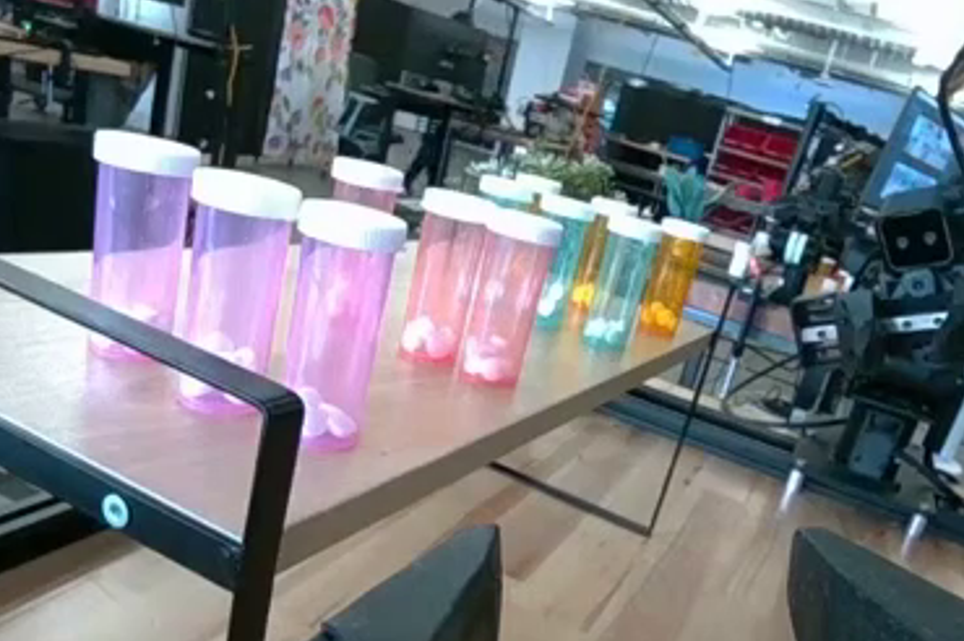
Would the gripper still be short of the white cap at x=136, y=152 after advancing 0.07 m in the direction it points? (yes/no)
yes
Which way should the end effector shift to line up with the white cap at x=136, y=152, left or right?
left
